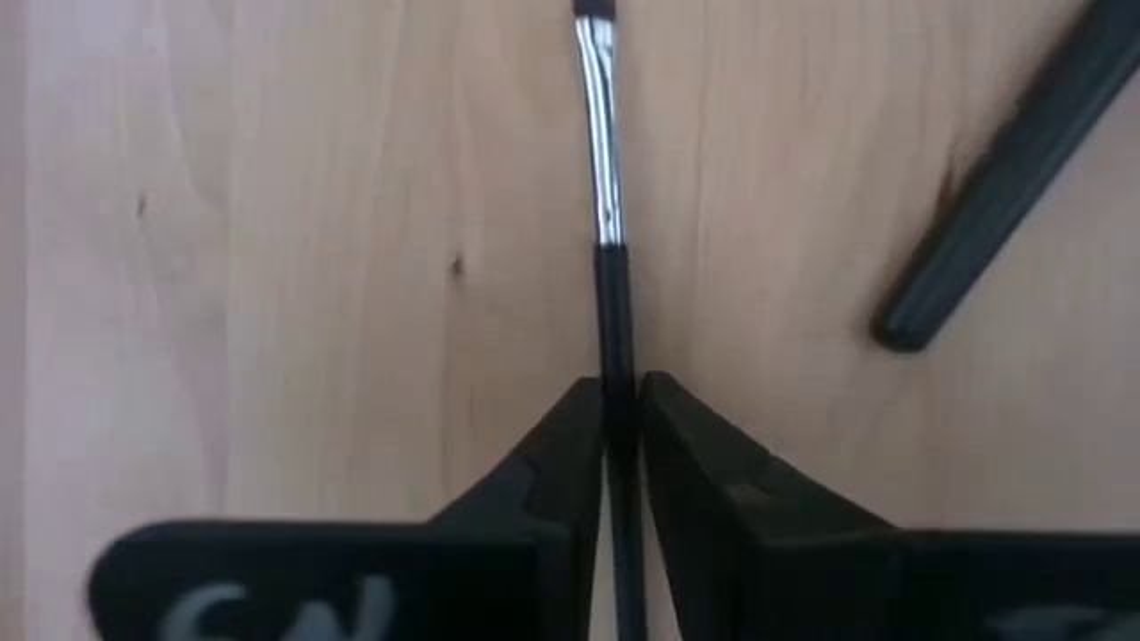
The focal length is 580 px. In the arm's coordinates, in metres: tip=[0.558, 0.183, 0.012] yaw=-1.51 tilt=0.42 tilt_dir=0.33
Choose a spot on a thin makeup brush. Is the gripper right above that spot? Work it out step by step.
Thin makeup brush: pixel (627, 588)
Where the gripper would land: (625, 420)
Error right in the picture: about 0.000 m
Error up in the picture: about -0.028 m
Picture right, in the arm's axes = (cos(yaw), sin(yaw)) = (cos(-1.51), sin(-1.51)) = (0.061, -0.998)
Picture up, in the arm's axes = (-sin(yaw), cos(yaw)) = (0.998, 0.061)
Move = error right * picture right + error up * picture up = 0.000 * (0.061, -0.998) + (-0.028) * (0.998, 0.061) = (-0.028, -0.002) m
Target = tip + move = (0.558, 0.183) + (-0.028, -0.002) = (0.530, 0.181) m
Length of the move = sqrt((-0.028)^2 + (-0.002)^2) = 0.028 m
Lined up (within 0.02 m)? 0.028 >= 0.02, so no
